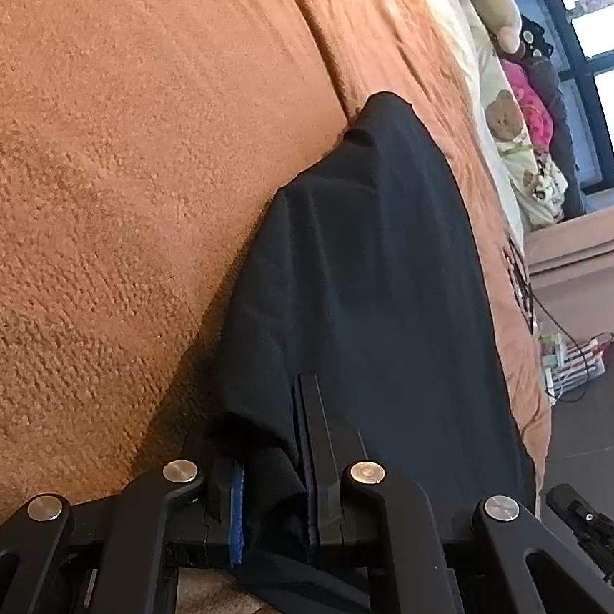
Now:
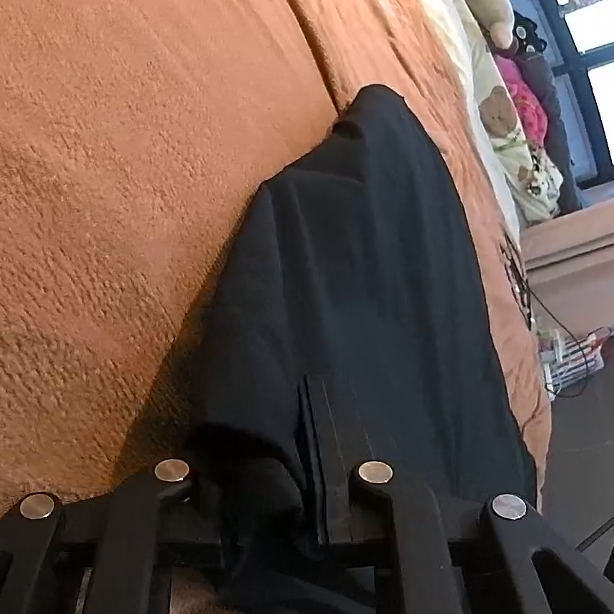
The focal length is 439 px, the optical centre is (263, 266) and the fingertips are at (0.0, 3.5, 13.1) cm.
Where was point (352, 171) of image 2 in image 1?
[364, 178]
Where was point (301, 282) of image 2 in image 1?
[314, 286]
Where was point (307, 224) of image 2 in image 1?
[321, 229]
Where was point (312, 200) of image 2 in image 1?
[326, 206]
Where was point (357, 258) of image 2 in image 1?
[369, 262]
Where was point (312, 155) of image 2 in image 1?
[324, 162]
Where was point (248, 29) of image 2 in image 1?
[261, 36]
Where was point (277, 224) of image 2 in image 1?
[293, 230]
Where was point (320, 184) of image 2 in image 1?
[334, 190]
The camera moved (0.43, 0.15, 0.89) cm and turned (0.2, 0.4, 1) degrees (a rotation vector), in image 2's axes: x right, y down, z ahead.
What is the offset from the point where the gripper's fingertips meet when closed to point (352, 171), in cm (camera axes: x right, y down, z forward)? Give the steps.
In image 1: (364, 178)
Lens distortion: small
Without the rotation = (364, 178) rotated by (-0.2, -0.4, -1) degrees = (359, 178)
Disparity in x = 359 − 352 = 7 px, too small to triangulate
Depth ≈ 19.5 cm
Right of the camera ≈ 4.1 cm
Down from the camera ≈ -4.3 cm
From the fingertips = (right, down, depth) − fingertips = (4.1, -4.3, 19.5) − (0.0, 3.5, 13.1) = (4.1, -7.8, 6.4) cm
Would the fingertips close on that exact spot? no
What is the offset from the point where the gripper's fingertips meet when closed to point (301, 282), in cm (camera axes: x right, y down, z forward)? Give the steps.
In image 1: (314, 286)
Lens distortion: small
Without the rotation = (314, 286) rotated by (-0.2, -0.4, -1) degrees = (311, 287)
Disparity in x = 311 − 301 = 10 px
Pixels from centre = 311 − 263 = 48 px
Depth = (focal length × move right − pixels from centre × move ahead) / disparity = (439 × 0.43 − 48 × 0.89) / 10 = (188.77 − 42.72) / 10 = 146.05 / 10 = 14.6 cm
Right of the camera = (x − centre x) × depth / focal length = (301 − 263) × 14.6 / 439 = 1.3 cm
Down from the camera = (y − centre y) × depth / focal length = (282 − 266) × 14.6 / 439 = 0.5 cm
From the fingertips = (right, down, depth) − fingertips = (1.3, 0.5, 14.6) − (0.0, 3.5, 13.1) = (1.3, -3.0, 1.5) cm
Would the fingertips close on that exact spot? no
